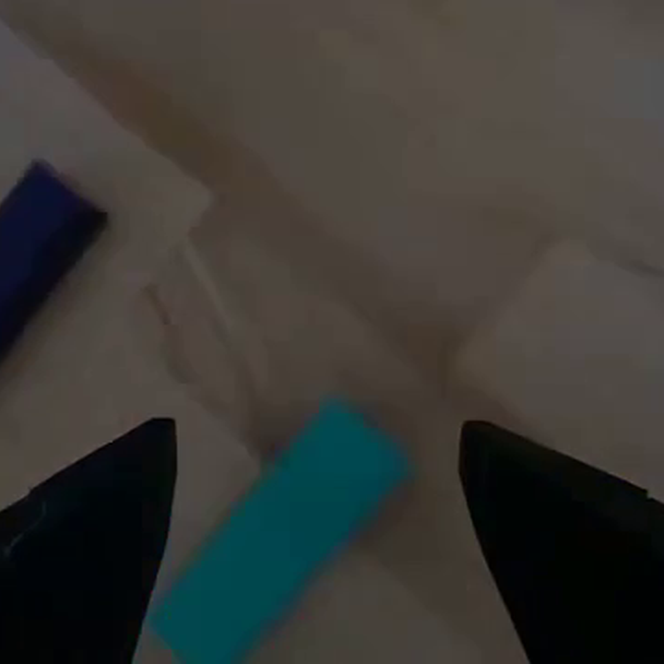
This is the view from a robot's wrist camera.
Is a cyan block visible?
Yes
